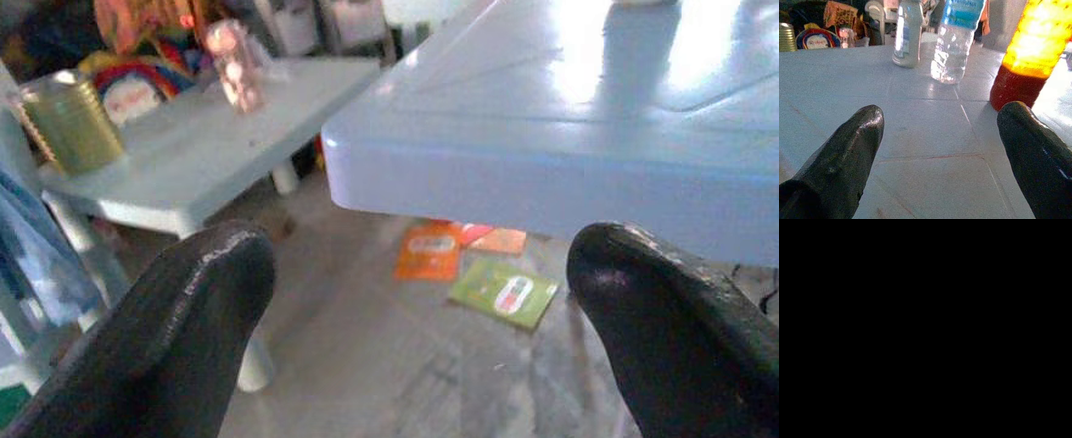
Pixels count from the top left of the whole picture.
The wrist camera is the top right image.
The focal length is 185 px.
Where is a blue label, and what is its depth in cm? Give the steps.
Pixel: (963, 14)
Edge pixels: (944, 8), (981, 15)
Apparent span = sqrt((981 - 944)^2 + (15 - 8)^2) = 38 px
Real span: about 5.6 cm
Distance = focal length * real span / apparent span = 185 * 5.6 / 38 = 27.3 cm
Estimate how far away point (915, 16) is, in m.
0.321
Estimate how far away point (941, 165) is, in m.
0.162
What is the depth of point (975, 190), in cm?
14.5
